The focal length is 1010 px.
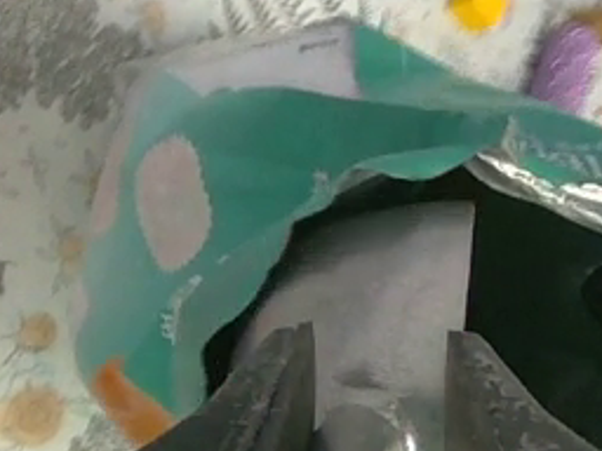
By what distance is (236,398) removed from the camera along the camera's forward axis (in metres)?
0.11

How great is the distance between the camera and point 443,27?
0.68m

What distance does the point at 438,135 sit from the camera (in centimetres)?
21.0

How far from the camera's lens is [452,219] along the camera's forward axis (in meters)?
0.19

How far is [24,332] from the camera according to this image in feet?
1.61

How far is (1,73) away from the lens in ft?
1.60

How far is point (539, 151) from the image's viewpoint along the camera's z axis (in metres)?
0.20

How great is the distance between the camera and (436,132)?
0.21 m

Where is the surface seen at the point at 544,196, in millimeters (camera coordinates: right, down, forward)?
(48, -6, 197)

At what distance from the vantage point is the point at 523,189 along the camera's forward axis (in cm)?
19.8
